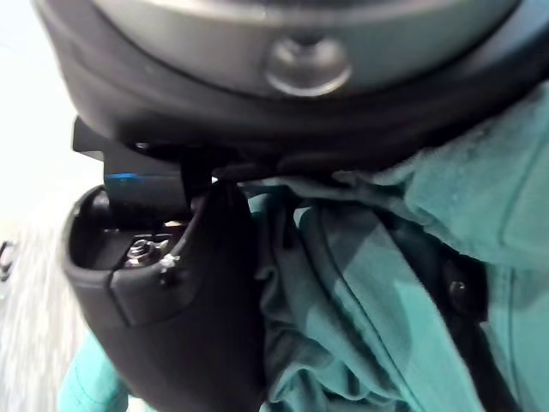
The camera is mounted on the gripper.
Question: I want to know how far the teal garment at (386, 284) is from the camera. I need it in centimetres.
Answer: 6.9 cm

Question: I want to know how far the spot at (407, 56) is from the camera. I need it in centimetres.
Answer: 4.6 cm

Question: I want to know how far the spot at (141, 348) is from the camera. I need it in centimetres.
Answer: 5.8 cm

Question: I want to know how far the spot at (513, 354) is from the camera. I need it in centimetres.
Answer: 6.1 cm

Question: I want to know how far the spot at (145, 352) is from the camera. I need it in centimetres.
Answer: 5.9 cm

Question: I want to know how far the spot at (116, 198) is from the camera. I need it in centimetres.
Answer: 6.3 cm

